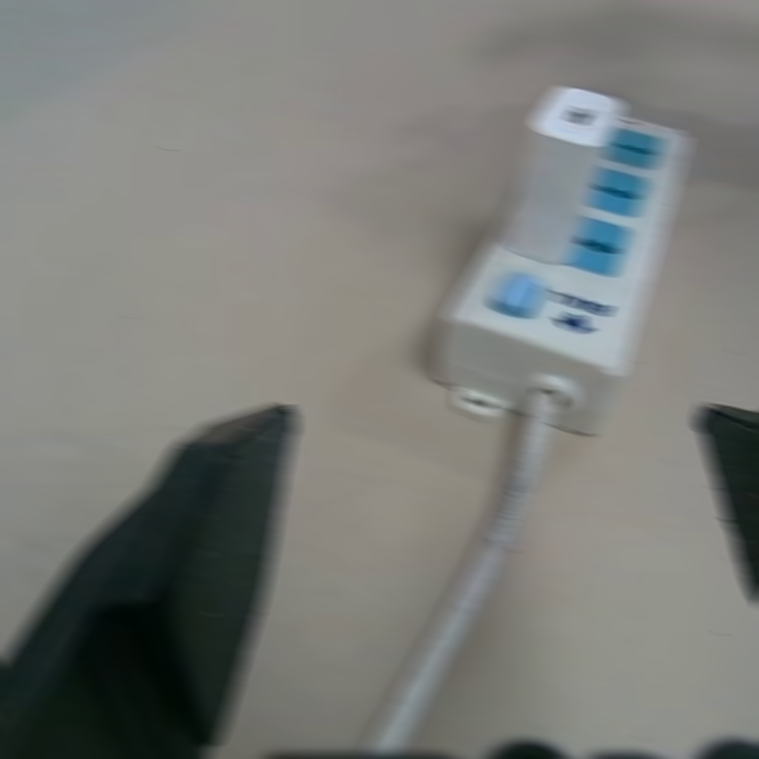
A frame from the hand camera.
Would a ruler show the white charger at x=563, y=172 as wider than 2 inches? Nope.
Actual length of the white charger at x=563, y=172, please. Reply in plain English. In real life, the white charger at x=563, y=172 is about 2.1 inches long.
